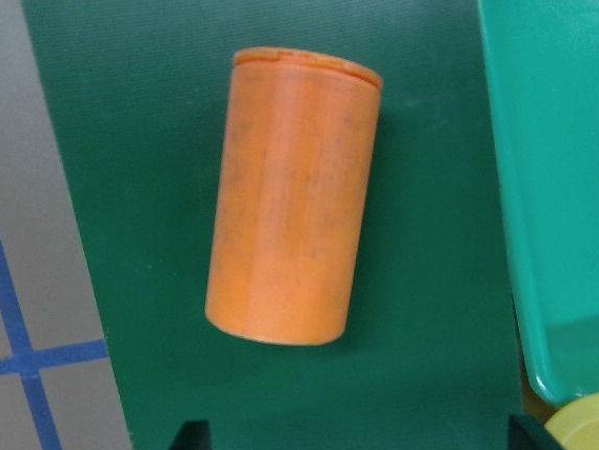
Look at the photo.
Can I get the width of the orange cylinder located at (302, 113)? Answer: Approx. 44 mm
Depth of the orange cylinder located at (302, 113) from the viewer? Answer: Approx. 132 mm
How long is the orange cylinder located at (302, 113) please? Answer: Approx. 81 mm
